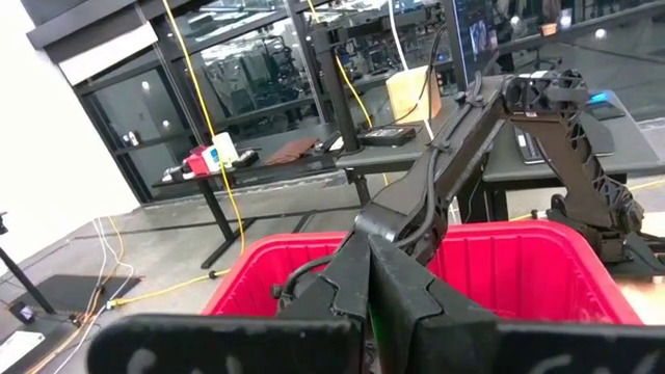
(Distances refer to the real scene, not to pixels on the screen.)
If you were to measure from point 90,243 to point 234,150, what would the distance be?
10.386 feet

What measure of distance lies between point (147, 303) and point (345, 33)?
2607mm

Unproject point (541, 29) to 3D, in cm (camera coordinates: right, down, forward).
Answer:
(192.6, -150.8, 311.1)

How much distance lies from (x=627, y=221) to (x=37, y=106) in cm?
548.7

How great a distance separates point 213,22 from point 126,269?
302.0 cm

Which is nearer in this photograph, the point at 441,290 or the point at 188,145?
the point at 441,290

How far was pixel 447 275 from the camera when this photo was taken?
0.473 m

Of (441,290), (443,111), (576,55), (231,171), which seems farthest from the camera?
(576,55)

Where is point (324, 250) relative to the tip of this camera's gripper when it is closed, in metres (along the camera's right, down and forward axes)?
(-0.027, 0.071, 0.398)

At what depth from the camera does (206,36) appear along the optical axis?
4.184 m

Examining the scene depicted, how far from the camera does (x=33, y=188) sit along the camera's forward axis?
386.1cm

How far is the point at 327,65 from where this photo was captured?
102.6cm

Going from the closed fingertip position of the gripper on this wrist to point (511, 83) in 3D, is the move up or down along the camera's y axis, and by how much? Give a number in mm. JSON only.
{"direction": "up", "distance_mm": 136}

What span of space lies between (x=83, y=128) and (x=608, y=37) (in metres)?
6.147

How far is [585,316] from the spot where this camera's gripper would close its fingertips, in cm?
35.1

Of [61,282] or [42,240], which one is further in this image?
[42,240]

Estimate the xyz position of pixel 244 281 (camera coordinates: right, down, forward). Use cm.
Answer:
(-12.8, 12.7, 47.2)

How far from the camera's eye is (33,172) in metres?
3.878

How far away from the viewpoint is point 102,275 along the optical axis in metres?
3.267

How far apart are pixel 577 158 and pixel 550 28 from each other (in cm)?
345.1

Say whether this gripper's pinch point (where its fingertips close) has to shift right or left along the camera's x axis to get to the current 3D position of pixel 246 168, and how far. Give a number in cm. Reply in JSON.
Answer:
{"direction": "left", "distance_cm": 60.4}

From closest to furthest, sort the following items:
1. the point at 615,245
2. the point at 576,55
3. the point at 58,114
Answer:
the point at 615,245, the point at 576,55, the point at 58,114

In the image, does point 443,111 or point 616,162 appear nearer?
point 616,162

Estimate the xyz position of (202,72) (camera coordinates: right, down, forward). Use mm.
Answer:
(-1748, -1552, 4374)

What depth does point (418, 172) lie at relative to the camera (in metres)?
0.341

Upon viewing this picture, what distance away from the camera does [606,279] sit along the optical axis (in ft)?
1.061

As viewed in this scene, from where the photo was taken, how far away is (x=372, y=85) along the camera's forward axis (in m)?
3.304
